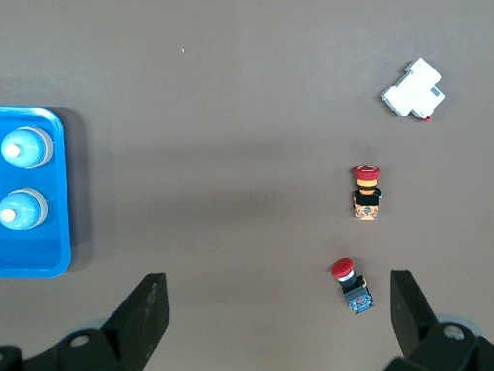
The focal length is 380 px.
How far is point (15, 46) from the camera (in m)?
0.57
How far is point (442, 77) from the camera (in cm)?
56.4
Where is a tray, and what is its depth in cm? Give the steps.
Location: (38, 252)
Opposite edges: (30, 107), (30, 277)
Apparent span = 277 - 107 = 170 px
Physical span ≈ 26.4 cm
Distance from the camera = focal length · physical span / apparent span = 380 · 26.4 / 170 = 59.0 cm
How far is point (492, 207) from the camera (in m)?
0.58
